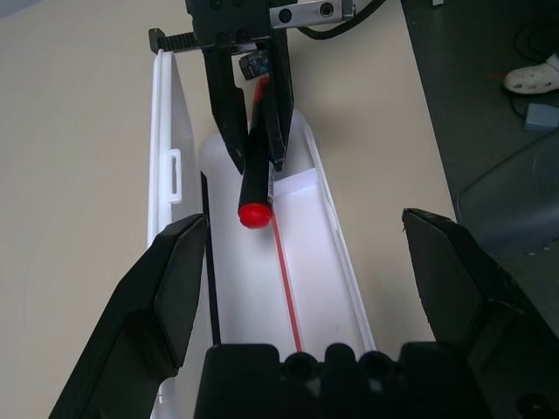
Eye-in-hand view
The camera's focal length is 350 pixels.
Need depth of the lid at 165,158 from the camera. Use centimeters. The depth is 17.9 centimeters.
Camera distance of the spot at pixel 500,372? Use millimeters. Approximately 71 millimeters.
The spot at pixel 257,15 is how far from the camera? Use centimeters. 19.3 centimeters from the camera.
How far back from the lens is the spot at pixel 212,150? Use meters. It's 0.289 meters away.
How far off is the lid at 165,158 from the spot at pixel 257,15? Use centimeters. They're about 9.7 centimeters apart.
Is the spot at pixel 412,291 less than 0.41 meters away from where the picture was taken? yep
